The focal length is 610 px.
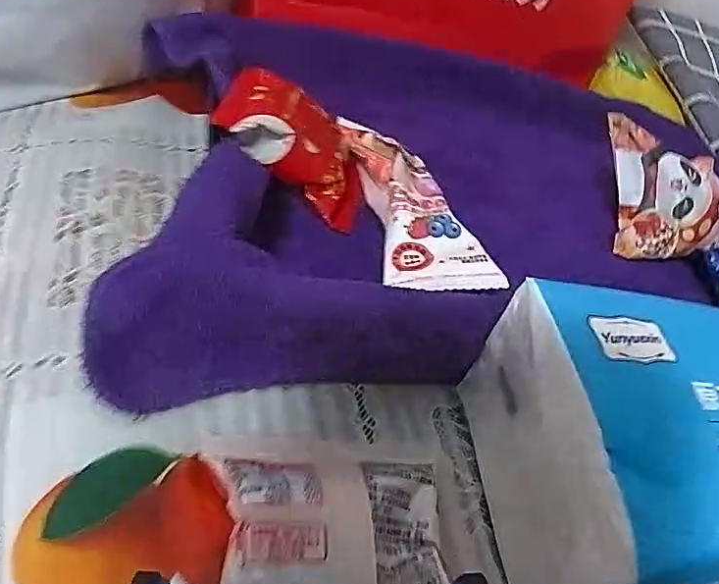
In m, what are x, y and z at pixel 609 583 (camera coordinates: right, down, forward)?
(0.058, 0.062, 0.116)

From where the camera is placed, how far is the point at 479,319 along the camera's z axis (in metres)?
0.18

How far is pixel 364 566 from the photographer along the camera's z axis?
0.13 meters

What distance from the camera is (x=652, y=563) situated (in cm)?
11.1

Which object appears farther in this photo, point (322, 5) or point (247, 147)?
point (322, 5)

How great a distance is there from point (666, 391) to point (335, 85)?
0.784 ft

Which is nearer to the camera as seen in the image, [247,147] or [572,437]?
[572,437]

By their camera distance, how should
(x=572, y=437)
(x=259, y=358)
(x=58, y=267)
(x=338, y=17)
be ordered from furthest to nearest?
(x=338, y=17), (x=58, y=267), (x=259, y=358), (x=572, y=437)

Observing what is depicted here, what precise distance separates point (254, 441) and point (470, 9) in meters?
0.28

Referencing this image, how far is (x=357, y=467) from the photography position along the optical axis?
0.15 meters

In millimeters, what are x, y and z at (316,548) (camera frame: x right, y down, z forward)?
(-10, 59, 131)

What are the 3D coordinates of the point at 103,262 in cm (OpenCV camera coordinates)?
(-8.9, -1.3, 20.0)

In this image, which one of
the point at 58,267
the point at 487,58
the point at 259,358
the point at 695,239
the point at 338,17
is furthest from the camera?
the point at 487,58

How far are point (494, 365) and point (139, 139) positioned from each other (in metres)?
0.19

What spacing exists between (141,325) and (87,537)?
5.8 centimetres

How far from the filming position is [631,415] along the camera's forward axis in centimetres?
13.4

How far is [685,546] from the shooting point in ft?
0.38

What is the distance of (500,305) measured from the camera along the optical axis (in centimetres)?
18.4

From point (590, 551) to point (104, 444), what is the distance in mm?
132

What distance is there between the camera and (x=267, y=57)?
300mm

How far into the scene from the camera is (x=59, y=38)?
243 mm

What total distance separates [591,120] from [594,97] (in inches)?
0.62

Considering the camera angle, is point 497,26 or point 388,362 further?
point 497,26
